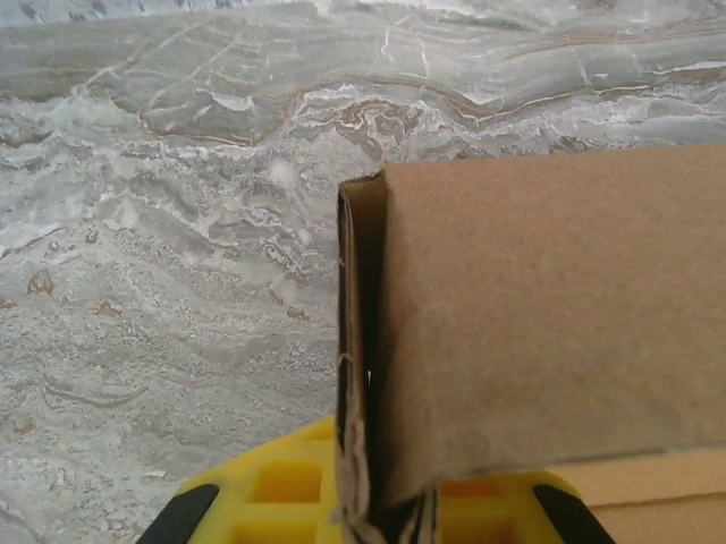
Ranking point 234,52 and point 112,190 by depth, the farther comes out as point 234,52.
The estimated distance from point 285,281 to point 153,379 is three inches.
Along the camera's viewing axis, point 151,138 is eleven inches out.
The distance between the lens and point 285,281 is nine inches.
Point 151,138 lies at a distance from point 108,493 of about eight inches.
The segment joining point 32,483 and point 112,190 has a length of six inches.
